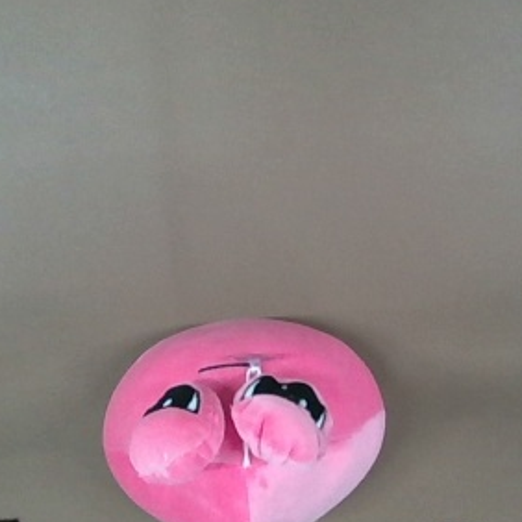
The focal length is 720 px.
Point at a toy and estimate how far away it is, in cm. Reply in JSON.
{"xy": [243, 426], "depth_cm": 38.4}
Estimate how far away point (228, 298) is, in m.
0.543
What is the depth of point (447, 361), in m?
0.549
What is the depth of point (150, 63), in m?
0.516
